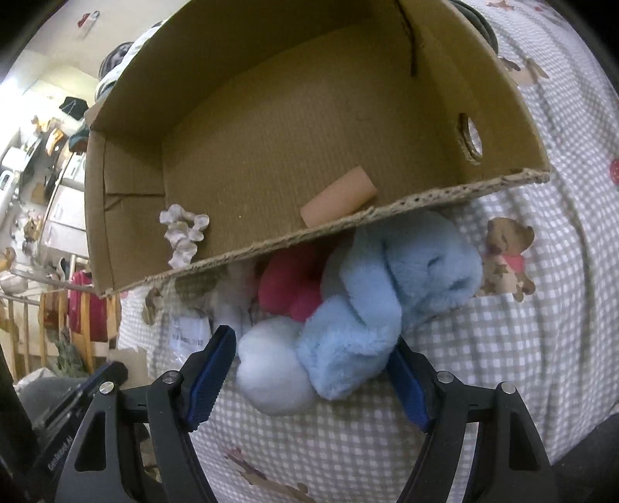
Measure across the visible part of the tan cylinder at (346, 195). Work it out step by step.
Physical span ≈ 5.0 cm
Edges: (305, 225), (370, 178)
Span in pixels = √((370 − 305)² + (225 − 178)²) = 80 px
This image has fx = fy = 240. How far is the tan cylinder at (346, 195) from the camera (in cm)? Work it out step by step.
Distance = focal length × physical span ÷ span in pixels = 240 × 5.0 ÷ 80 = 15.0 cm
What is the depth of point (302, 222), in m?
0.162
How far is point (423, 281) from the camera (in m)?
0.071
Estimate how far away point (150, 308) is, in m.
0.227
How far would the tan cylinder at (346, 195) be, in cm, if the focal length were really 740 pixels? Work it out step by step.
Distance = focal length × physical span ÷ span in pixels = 740 × 5.0 ÷ 80 = 46.2 cm
